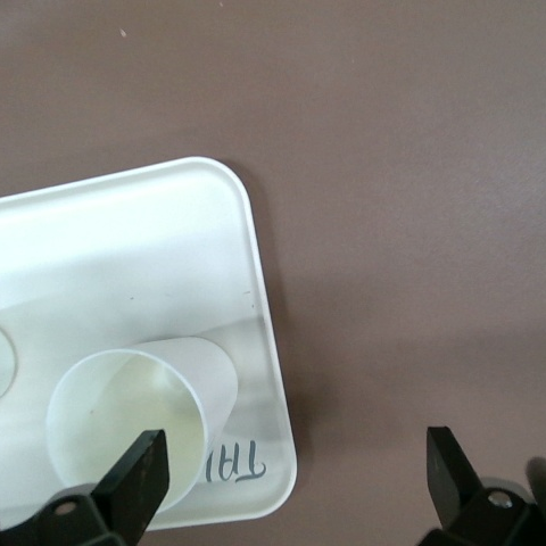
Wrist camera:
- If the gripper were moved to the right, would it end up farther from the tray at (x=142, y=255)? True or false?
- True.
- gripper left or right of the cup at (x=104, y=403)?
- Right.
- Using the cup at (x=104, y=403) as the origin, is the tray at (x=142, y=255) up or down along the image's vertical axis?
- Up.
